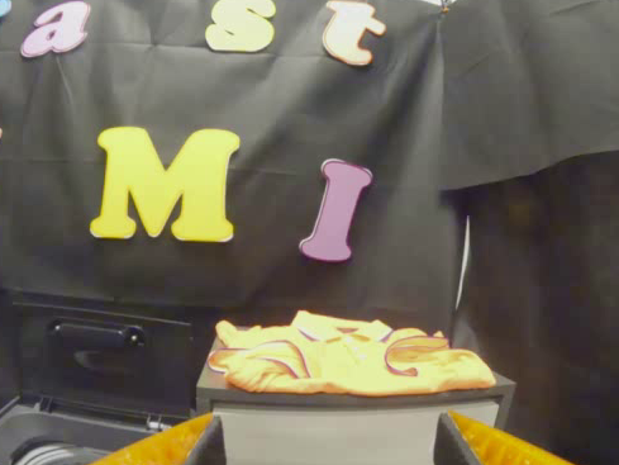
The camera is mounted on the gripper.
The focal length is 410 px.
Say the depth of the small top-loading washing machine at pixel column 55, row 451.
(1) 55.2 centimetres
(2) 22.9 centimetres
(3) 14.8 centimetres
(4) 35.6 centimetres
(1)
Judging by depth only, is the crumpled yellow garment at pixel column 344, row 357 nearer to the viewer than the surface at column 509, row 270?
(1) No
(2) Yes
(2)
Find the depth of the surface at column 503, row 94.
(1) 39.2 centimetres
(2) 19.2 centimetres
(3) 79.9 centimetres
(3)
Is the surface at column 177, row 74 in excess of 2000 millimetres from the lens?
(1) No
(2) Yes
(1)
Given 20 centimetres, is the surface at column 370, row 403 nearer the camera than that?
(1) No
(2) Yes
(1)
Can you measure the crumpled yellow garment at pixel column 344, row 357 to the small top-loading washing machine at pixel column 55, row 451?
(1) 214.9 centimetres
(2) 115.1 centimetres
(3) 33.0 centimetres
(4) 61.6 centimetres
(4)
